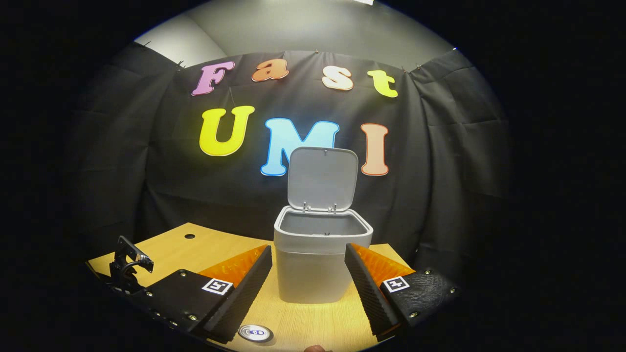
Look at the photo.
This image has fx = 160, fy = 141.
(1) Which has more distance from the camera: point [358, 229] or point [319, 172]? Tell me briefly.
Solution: My answer is point [319, 172].
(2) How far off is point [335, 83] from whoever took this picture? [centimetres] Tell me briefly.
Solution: 68.2 centimetres from the camera.
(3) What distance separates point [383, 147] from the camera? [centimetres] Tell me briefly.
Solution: Approximately 71.7 centimetres.
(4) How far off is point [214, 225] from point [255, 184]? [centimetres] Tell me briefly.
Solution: Approximately 34.3 centimetres.
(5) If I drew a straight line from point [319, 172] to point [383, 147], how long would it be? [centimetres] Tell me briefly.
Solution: Approximately 48.2 centimetres.
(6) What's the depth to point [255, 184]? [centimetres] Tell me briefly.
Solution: It's 66.4 centimetres away.
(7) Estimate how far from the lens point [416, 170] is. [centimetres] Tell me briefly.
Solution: Maybe 70.5 centimetres.
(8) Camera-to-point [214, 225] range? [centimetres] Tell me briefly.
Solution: It's about 65.0 centimetres away.
